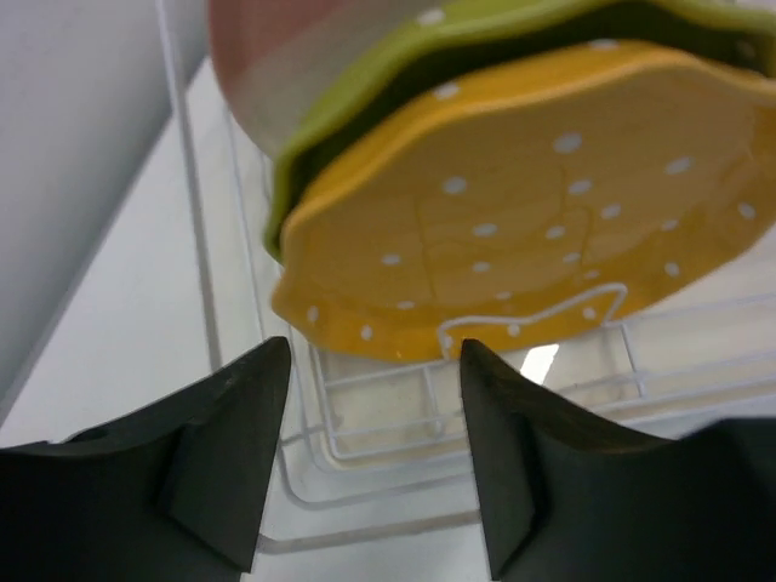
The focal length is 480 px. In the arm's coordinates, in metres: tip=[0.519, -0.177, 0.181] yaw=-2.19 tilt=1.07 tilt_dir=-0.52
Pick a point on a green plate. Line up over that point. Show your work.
Green plate: at (478, 33)
Where the gripper would land: (425, 364)
Error right in the picture ≈ 0.035 m
Error up in the picture ≈ 0.068 m
Picture right, in the arm's axes = (cos(yaw), sin(yaw)) = (cos(-2.19), sin(-2.19)) = (-0.580, -0.814)
Picture up, in the arm's axes = (-sin(yaw), cos(yaw)) = (0.814, -0.580)
Move = error right · picture right + error up · picture up = 0.035 · (-0.580, -0.814) + 0.068 · (0.814, -0.580) = (0.035, -0.068) m
Target = tip + move = (0.519, -0.177) + (0.035, -0.068) = (0.554, -0.245) m
Distance to move = √(0.035² + (-0.068)²) = 0.076 m
Lined up to begin with (within 0.02 m)? 0.076 ≥ 0.02, so no
